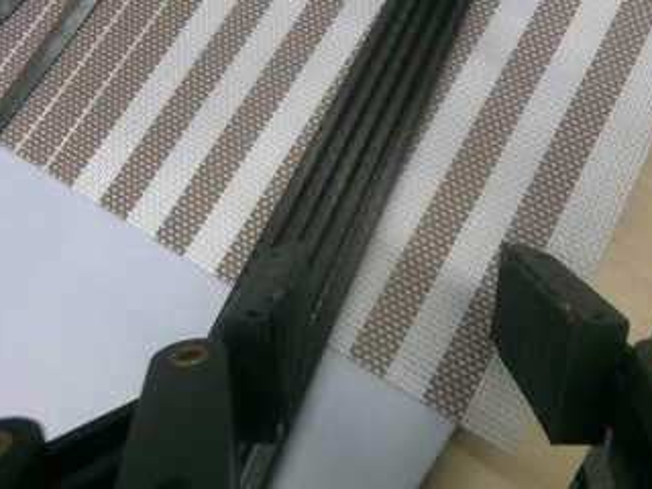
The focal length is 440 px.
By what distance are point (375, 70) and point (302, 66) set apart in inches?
0.98

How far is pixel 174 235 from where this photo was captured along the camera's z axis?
138 mm

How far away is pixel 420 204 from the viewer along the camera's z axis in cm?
12.9

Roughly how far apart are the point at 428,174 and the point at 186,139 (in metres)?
0.077

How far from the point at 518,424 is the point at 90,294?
12.7cm

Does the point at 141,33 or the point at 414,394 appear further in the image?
the point at 141,33

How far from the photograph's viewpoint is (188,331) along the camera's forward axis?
0.130 metres

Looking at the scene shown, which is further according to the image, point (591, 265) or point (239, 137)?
point (239, 137)

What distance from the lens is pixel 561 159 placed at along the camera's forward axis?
126mm

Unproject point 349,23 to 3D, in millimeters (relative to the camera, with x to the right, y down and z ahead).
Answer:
(8, -73, 146)

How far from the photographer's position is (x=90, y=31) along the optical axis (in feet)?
0.526

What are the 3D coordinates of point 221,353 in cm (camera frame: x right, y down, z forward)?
(-1.5, 1.6, 6.8)

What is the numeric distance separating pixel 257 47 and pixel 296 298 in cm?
10.2

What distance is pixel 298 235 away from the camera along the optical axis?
12.8cm

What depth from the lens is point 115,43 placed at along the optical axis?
15.8 centimetres

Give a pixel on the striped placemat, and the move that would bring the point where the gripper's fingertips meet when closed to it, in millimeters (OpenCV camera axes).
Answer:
(561,121), offset (53, -44, 17)

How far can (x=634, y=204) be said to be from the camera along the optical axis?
137mm
